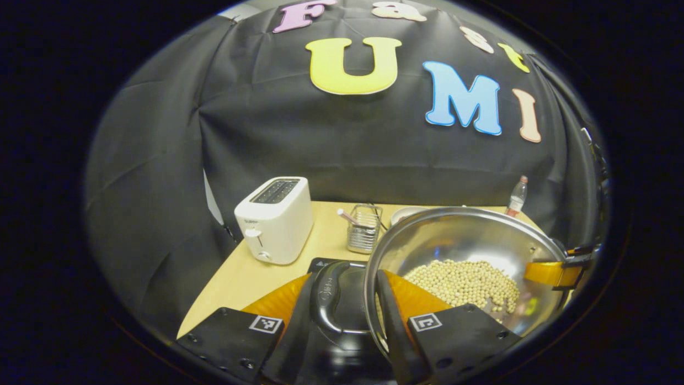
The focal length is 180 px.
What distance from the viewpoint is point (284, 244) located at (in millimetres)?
390

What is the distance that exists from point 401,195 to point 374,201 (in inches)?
4.37

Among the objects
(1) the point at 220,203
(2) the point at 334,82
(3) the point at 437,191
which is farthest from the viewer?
(1) the point at 220,203

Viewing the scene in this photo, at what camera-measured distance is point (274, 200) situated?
40.1 centimetres

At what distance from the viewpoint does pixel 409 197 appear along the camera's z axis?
26.50 inches

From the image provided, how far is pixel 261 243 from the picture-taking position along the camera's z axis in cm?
37.9

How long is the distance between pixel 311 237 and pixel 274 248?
159mm

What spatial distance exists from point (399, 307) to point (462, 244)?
0.205 metres

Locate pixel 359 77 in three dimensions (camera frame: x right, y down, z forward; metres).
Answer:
(0.061, -0.465, 0.496)

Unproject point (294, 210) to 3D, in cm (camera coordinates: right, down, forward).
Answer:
(-11.8, 5.0, 42.7)

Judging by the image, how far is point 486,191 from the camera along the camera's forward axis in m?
0.595

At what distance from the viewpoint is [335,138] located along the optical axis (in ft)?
1.982

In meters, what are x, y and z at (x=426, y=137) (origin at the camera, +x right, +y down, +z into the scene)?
(0.309, -0.232, 0.564)

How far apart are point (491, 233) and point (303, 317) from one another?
288 mm

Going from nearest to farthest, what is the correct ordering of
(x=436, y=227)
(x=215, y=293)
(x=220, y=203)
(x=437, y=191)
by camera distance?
(x=436, y=227) → (x=215, y=293) → (x=437, y=191) → (x=220, y=203)

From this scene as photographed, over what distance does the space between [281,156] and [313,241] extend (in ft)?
1.259

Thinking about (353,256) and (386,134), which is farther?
(386,134)

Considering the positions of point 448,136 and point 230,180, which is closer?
point 448,136

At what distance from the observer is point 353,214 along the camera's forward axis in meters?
0.513

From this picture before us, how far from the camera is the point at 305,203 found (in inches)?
19.78

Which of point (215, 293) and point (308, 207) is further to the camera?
point (308, 207)

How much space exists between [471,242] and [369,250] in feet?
0.935

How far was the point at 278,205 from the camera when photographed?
380mm
